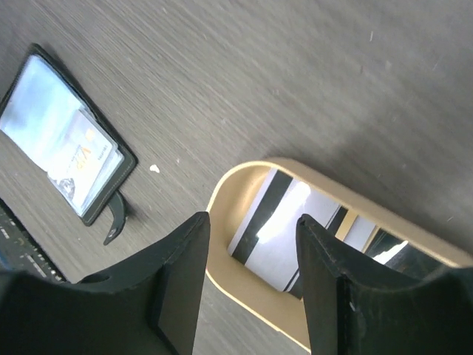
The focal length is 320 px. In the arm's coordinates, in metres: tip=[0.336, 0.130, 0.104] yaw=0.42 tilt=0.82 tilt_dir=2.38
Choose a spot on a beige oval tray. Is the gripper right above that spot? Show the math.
Beige oval tray: pixel (275, 306)
Spot straight below the gripper: (295, 192)
Error right in the picture ≈ -0.009 m
Error up in the picture ≈ -0.080 m
Picture right, in the arm's axes = (cos(yaw), sin(yaw)) = (cos(0.42), sin(0.42)) = (0.913, 0.408)
Picture up, in the arm's axes = (-sin(yaw), cos(yaw)) = (-0.408, 0.913)
Move = error right * picture right + error up * picture up = -0.009 * (0.913, 0.408) + (-0.080) * (-0.408, 0.913) = (0.024, -0.077) m
Goal = tip + move = (0.336, 0.130) + (0.024, -0.077) = (0.360, 0.053) m
Distance to move = sqrt(0.024^2 + (-0.077)^2) = 0.081 m
Lined up (within 0.02 m)? 0.081 >= 0.02, so no
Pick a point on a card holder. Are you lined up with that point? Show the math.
Card holder: pixel (29, 131)
Spot straight below the gripper: (295, 192)
Error right in the picture ≈ -0.287 m
Error up in the picture ≈ 0.046 m
Picture right, in the arm's axes = (cos(yaw), sin(yaw)) = (cos(0.42), sin(0.42)) = (0.913, 0.408)
Picture up, in the arm's axes = (-sin(yaw), cos(yaw)) = (-0.408, 0.913)
Move = error right * picture right + error up * picture up = -0.287 * (0.913, 0.408) + 0.046 * (-0.408, 0.913) = (-0.281, -0.075) m
Goal = tip + move = (0.336, 0.130) + (-0.281, -0.075) = (0.055, 0.055) m
Distance to move = sqrt((-0.281)^2 + (-0.075)^2) = 0.291 m
Lined up (within 0.02 m)? 0.291 >= 0.02, so no
